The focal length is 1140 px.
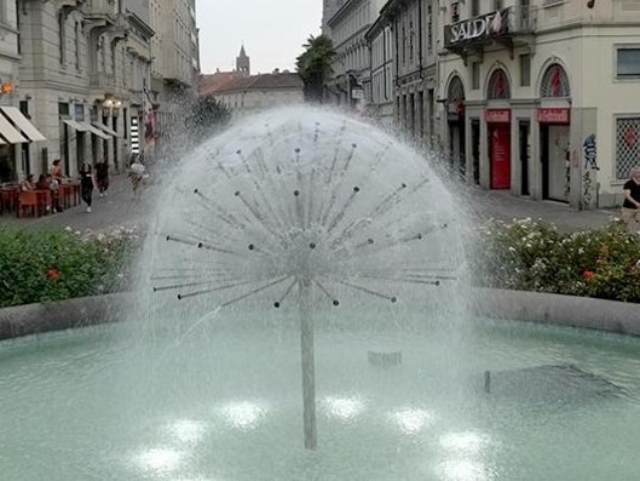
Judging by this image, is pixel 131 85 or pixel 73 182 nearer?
pixel 73 182

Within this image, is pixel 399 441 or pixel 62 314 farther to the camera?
pixel 62 314

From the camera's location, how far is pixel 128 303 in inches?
534

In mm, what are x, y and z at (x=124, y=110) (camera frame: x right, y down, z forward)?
(-11724, -7743, 67780)

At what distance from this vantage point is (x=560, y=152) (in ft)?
114

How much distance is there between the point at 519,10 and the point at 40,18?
58.1 feet

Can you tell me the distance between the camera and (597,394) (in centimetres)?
1066

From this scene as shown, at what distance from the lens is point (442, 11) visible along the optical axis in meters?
48.1

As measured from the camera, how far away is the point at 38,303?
13.2m

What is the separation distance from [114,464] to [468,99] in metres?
36.4

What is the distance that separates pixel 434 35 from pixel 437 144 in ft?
19.0

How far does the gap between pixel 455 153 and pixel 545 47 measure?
12.4 metres

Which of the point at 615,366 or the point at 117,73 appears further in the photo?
the point at 117,73

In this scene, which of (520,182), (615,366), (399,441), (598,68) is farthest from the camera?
(520,182)

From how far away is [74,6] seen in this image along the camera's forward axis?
46602 mm

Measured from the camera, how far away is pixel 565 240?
47.2 feet

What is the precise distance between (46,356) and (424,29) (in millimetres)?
45798

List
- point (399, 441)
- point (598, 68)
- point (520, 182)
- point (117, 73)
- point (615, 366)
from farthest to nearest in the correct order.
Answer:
point (117, 73) → point (520, 182) → point (598, 68) → point (615, 366) → point (399, 441)

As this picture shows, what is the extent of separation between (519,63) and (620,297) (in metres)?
25.2

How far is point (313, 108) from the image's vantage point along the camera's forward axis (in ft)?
39.4

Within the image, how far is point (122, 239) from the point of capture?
14.9m

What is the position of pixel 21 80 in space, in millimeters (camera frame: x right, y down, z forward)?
(-11100, -5933, 41974)

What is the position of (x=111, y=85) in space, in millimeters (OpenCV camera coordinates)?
(-10700, -7962, 58246)
